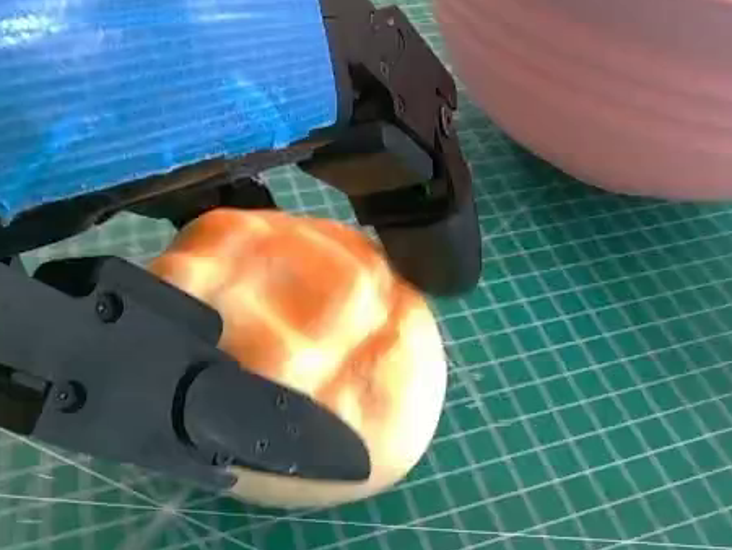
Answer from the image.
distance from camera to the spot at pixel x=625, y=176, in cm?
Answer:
about 20.1 centimeters
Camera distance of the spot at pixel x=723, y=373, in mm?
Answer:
about 195 millimeters
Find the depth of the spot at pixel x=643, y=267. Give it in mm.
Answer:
about 225 millimeters
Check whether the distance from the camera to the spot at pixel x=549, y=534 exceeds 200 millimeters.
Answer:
no
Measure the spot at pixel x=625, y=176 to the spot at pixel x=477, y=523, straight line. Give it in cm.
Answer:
about 11.5 centimeters
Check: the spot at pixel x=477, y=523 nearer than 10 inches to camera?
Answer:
yes
